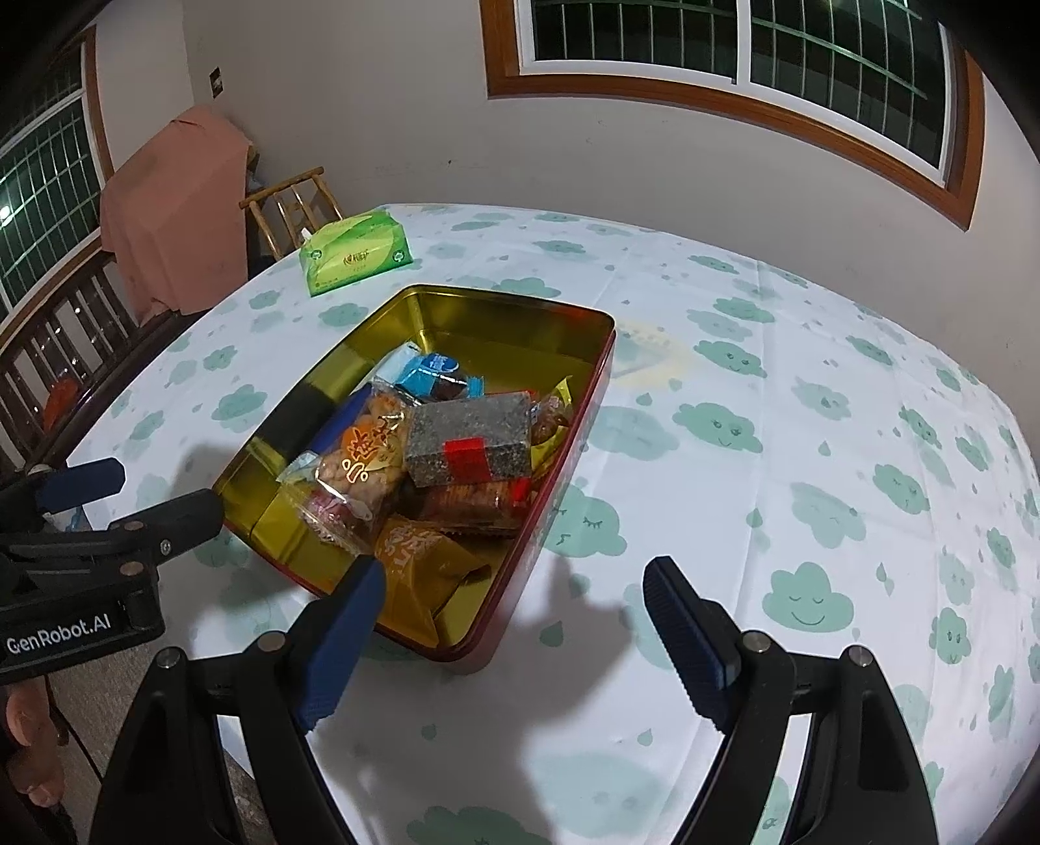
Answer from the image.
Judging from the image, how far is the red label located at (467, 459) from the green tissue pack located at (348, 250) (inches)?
15 in
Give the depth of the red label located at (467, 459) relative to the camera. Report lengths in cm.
18 cm
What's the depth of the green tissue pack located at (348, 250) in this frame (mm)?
401 mm
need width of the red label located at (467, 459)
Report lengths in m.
0.02 m
